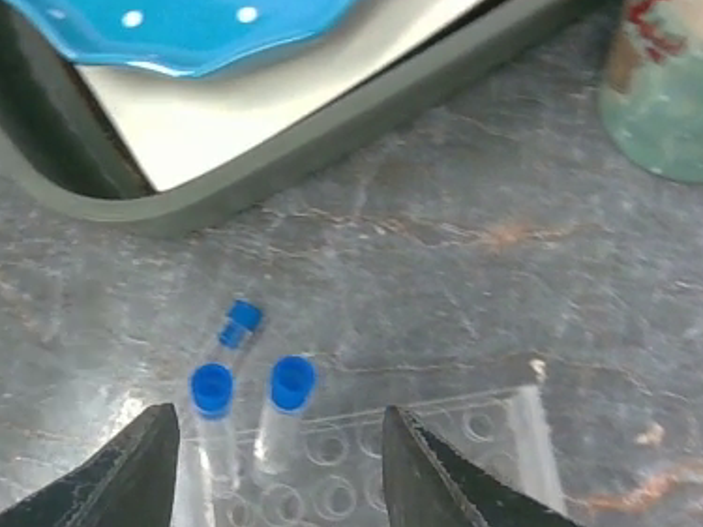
Question: To centre the grey bin at (27, 100) in the shot, which way should the camera pan, left or right? Answer in JSON.
Answer: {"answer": "left"}

Question: Pushing the grey bin at (27, 100) leftward: does that bring it nearer the image centre? Answer in JSON.
Answer: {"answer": "no"}

